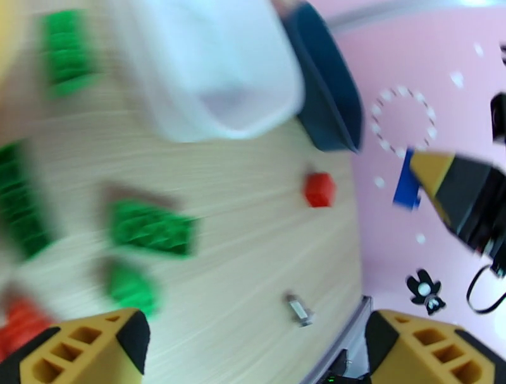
**If a tool sweeps the green lego at (141, 225) rightward in the camera image, does the green lego at (141, 225) get closer to the red lego at (320, 188)?**
yes

**Suppose the green lego at (141, 225) and the red lego at (320, 188) swapped positions. From the camera's view, which side of the red lego at (320, 188) would the green lego at (141, 225) sit on, left or right?**
right

